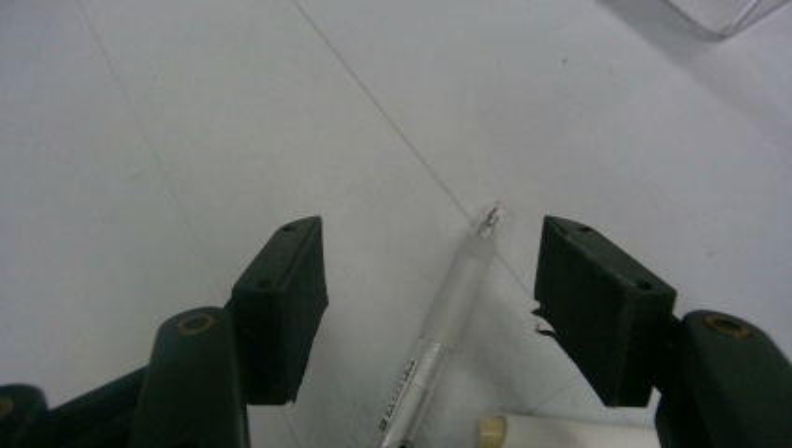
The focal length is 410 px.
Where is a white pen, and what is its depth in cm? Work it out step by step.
Position in the image: (443, 325)
Opposite edges: (427, 321), (459, 336)
Apparent size = sqrt((459 - 427)^2 + (336 - 321)^2) = 35 px
Real size: about 1.2 cm
Distance = focal length * real size / apparent size = 410 * 1.2 / 35 = 14.1 cm
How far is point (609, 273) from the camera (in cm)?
7.4
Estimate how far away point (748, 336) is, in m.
0.063
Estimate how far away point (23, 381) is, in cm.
14.9
